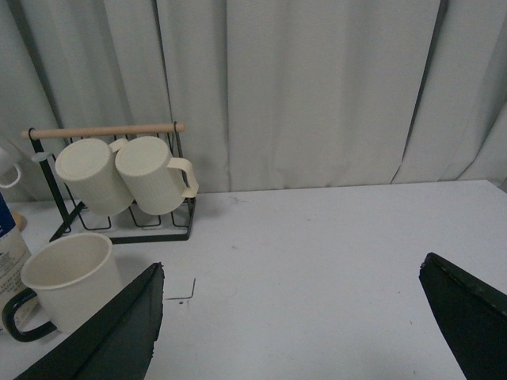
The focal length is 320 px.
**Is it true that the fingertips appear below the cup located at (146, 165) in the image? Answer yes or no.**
Yes.

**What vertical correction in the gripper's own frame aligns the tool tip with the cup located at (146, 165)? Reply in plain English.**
In the gripper's own frame, the vertical correction needed to align with the cup located at (146, 165) is 0.109 meters down.

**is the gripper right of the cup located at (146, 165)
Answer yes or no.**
yes

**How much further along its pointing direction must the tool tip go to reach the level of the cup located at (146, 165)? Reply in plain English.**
The gripper's remaining advance to be level with the cup located at (146, 165) is 0.307 meters.

